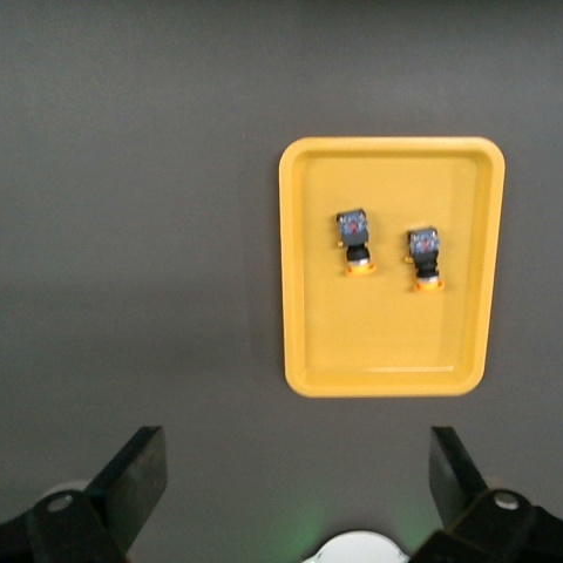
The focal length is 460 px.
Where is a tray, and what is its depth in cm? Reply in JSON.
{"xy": [364, 334], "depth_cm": 61.7}
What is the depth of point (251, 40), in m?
0.52
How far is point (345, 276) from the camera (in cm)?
59.4
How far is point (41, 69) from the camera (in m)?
0.53
